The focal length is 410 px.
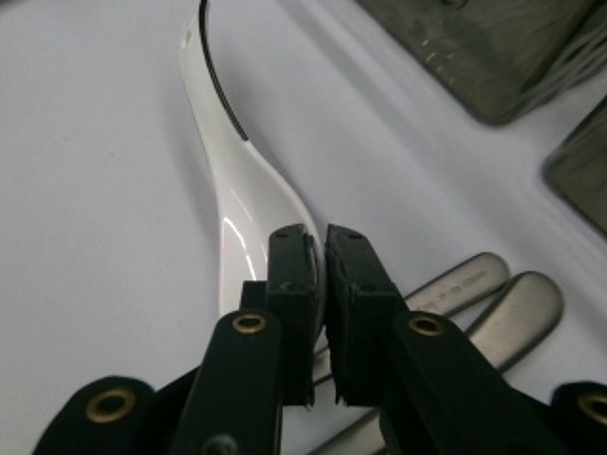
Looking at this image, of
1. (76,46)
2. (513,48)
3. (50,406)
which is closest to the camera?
(50,406)

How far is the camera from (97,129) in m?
0.164

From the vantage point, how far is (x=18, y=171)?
155 millimetres

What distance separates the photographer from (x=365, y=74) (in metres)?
0.179

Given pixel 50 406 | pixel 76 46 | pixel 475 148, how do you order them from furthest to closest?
pixel 76 46 → pixel 475 148 → pixel 50 406

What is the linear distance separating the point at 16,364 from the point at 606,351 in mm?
185

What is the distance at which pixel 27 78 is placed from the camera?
175mm

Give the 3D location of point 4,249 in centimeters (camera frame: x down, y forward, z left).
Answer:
(0.8, 14.1, 10.8)

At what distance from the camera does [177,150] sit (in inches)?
6.33

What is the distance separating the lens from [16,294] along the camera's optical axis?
0.134 m

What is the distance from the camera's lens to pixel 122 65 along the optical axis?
18.0cm

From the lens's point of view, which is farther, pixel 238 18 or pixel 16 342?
pixel 238 18

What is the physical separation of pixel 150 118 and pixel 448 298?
0.438 feet

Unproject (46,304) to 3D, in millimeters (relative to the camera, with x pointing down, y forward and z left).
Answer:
(26, 133, 87)

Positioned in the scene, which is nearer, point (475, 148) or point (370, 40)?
point (475, 148)

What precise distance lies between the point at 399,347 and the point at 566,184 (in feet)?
0.384

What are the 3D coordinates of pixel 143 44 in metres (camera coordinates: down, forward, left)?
(-0.085, 0.186, 0.075)

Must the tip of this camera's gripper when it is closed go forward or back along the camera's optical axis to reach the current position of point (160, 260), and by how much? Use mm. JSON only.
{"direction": "forward", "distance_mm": 28}

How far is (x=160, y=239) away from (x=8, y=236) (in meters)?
0.057

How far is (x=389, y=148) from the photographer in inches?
6.42

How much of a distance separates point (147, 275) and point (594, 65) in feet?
0.613

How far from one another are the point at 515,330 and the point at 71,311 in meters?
0.142

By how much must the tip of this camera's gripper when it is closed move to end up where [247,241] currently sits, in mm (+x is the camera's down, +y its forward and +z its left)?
(-4, 25, 19)

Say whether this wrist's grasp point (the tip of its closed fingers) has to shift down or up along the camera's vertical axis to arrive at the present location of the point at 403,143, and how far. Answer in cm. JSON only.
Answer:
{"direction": "up", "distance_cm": 4.2}

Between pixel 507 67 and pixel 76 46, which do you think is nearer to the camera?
pixel 507 67

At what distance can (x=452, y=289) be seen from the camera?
138mm

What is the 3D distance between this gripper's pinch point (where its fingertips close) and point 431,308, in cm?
4.9
